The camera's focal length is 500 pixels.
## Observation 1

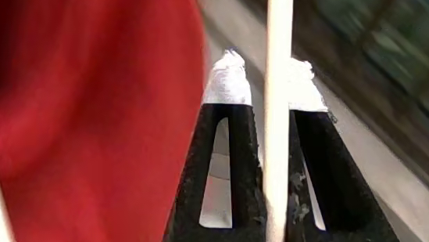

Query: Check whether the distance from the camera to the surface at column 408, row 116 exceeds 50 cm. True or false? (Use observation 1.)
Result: true
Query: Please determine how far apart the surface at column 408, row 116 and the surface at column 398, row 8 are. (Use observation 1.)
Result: 18.2 cm
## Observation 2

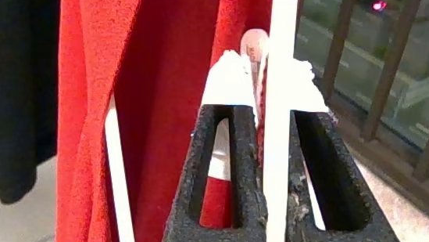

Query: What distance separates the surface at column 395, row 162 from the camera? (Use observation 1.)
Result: 85.5 cm
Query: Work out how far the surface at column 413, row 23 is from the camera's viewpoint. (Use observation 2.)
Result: 89.1 cm
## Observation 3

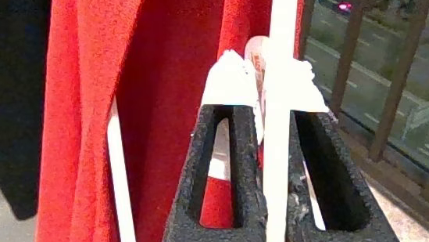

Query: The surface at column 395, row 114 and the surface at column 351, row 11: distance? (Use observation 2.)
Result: 21.9 cm
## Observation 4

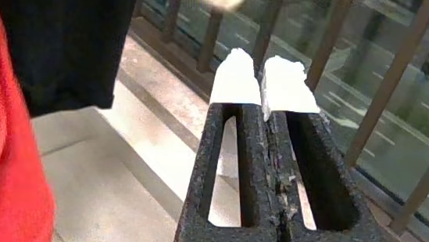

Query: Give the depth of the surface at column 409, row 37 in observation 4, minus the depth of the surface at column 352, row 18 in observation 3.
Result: -21.8 cm
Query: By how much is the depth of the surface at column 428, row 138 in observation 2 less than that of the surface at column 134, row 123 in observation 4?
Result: 29.1 cm
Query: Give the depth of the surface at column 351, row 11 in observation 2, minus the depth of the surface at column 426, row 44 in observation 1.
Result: 18.7 cm
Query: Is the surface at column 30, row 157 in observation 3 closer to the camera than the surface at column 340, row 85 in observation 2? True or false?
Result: true
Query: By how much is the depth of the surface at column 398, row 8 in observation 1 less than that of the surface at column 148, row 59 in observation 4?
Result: 40.5 cm
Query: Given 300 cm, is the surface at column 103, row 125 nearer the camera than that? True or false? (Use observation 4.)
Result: true
